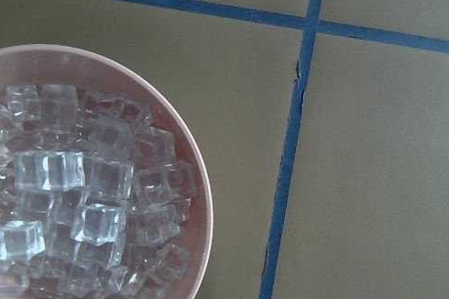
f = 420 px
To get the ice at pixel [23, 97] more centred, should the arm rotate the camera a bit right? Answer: no
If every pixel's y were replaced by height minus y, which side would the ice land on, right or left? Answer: left
